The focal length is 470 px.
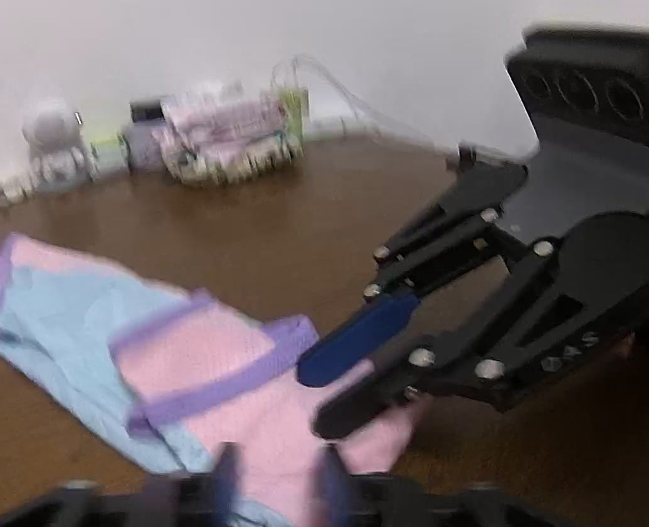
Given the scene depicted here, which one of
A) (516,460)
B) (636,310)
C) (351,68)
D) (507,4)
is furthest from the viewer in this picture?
(507,4)

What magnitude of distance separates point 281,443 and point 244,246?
0.23m

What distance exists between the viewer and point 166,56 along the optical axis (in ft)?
2.20

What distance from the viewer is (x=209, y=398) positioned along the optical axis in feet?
0.59

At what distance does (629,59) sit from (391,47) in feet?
2.78

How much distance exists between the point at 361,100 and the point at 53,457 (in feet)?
2.81

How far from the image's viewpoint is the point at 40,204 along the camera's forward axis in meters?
0.53

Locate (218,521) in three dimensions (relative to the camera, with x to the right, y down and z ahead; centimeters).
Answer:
(-2.2, 5.4, 8.8)

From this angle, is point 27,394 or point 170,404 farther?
point 27,394

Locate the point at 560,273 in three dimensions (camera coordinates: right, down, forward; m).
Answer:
(0.082, 0.001, 0.151)

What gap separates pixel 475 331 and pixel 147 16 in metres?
0.70

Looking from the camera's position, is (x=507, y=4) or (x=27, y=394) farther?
(x=507, y=4)

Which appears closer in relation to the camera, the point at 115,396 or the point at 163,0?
the point at 115,396

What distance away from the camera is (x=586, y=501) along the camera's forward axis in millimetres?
163

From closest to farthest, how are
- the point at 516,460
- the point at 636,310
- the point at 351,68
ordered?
the point at 636,310, the point at 516,460, the point at 351,68

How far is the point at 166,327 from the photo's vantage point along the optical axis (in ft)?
0.67

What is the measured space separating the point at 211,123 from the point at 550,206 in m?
0.42

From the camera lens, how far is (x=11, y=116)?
0.56 m

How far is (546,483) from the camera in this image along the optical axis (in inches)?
6.81

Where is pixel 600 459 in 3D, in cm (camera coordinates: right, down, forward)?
(13.5, 8.6, 18.3)

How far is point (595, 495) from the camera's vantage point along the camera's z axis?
0.540 feet

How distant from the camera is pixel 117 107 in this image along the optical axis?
25.83 inches

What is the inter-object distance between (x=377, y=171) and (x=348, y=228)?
196 mm
